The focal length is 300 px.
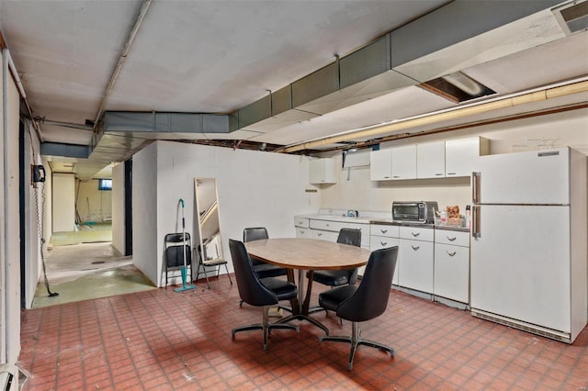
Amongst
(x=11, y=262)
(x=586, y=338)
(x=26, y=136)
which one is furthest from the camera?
(x=26, y=136)

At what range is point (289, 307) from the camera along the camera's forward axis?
12.9ft

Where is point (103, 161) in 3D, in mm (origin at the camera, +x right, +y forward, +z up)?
(-4410, 7004, 776)

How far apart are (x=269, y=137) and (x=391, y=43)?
3378 mm

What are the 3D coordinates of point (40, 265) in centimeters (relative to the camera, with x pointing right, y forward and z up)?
(-484, 579, -134)

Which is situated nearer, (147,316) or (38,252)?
(147,316)

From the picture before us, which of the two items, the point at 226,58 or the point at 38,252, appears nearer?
the point at 226,58

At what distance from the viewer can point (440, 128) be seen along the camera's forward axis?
466cm

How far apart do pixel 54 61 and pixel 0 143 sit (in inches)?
37.2

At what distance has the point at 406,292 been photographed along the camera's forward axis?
458 centimetres

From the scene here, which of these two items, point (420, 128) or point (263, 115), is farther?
point (420, 128)

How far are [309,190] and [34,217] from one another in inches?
192

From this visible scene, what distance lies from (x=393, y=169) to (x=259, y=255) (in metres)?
3.05

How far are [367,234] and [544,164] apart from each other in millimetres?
2578

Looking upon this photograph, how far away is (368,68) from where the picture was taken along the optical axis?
2.33 m

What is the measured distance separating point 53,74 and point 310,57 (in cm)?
247

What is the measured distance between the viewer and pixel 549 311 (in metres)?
3.12

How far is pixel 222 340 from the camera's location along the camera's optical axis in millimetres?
3037

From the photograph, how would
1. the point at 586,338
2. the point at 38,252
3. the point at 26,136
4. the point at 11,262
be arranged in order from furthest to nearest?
the point at 38,252 → the point at 26,136 → the point at 586,338 → the point at 11,262

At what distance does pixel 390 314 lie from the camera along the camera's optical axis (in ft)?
12.3

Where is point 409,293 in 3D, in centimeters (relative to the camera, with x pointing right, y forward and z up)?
(173, 454, -147)

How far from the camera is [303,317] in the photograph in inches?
135

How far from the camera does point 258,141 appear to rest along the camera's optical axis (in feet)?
19.7
